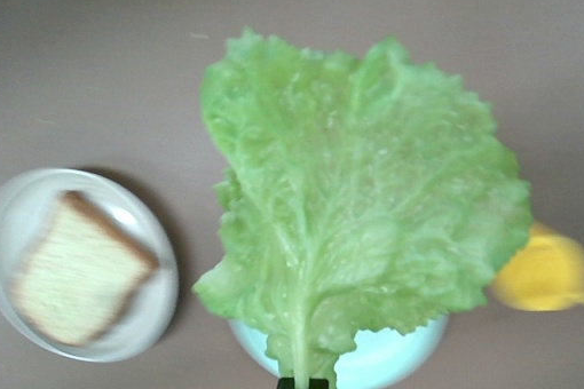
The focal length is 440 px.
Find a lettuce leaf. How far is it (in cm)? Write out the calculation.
Location: (373, 197)
Edges: (225, 210), (530, 221)
Size in the image = √((530 − 225)² + (221 − 210)²) = 305 px
Actual size ≈ 9.9 cm
Distance from the camera = focal length × actual size ÷ size in the image = 440 × 9.9 ÷ 305 = 14.3 cm
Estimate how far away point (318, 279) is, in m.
0.138
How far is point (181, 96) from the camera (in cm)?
40.9
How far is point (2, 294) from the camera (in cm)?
46.1
